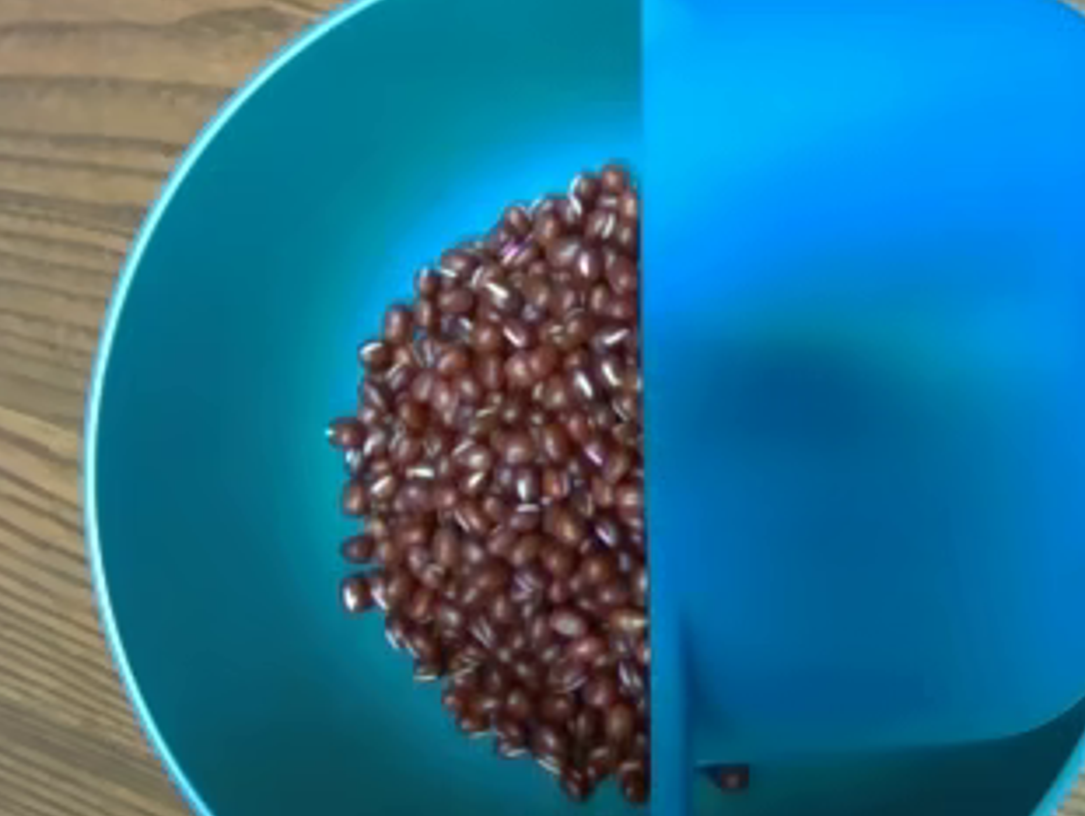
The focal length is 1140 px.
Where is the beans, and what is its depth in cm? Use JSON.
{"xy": [495, 516], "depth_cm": 22.0}
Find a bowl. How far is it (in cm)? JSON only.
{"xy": [166, 446], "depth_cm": 19.2}
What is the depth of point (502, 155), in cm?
21.6
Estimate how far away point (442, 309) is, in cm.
22.7
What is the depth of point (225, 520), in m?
0.205
